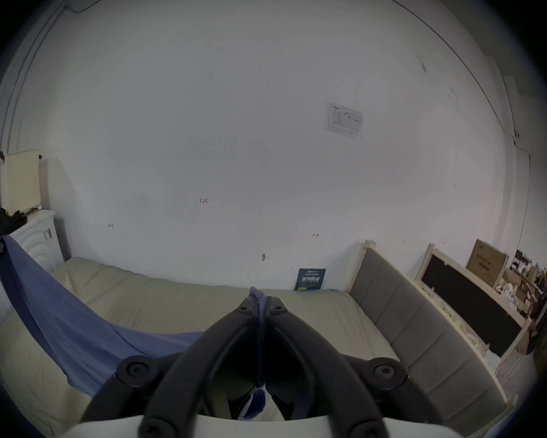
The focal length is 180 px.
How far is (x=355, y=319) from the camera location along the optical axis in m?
0.735

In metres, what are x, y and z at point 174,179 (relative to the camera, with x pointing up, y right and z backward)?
(0.199, -0.490, -0.774)

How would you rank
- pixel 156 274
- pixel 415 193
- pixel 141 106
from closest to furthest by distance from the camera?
pixel 141 106, pixel 156 274, pixel 415 193

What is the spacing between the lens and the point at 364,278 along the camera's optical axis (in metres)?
0.872

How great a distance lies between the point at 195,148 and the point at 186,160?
0.075m

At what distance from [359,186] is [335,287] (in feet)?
2.189

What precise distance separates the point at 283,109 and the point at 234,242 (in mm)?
720

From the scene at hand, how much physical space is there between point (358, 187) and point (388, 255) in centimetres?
58.7

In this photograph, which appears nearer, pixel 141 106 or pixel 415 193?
pixel 141 106

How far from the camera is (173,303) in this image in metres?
0.695

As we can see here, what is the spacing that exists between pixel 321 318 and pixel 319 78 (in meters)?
1.221

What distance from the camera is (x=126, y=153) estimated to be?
0.687m

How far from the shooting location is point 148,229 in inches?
32.08

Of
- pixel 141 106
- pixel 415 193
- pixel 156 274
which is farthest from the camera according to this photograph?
pixel 415 193

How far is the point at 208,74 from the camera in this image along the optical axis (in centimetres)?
64.4

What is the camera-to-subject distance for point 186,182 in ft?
2.584

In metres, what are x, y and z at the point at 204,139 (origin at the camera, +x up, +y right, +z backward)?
(0.383, -0.325, -0.744)

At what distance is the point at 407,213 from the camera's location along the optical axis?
39.79 inches

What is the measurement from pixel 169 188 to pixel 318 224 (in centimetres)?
80.2

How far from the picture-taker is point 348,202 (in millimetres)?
927

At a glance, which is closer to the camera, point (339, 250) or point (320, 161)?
point (320, 161)

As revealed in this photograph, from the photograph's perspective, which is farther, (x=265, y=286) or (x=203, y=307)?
(x=265, y=286)

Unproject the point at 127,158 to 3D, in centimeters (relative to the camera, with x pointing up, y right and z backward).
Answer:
(33.9, -78.1, -69.6)
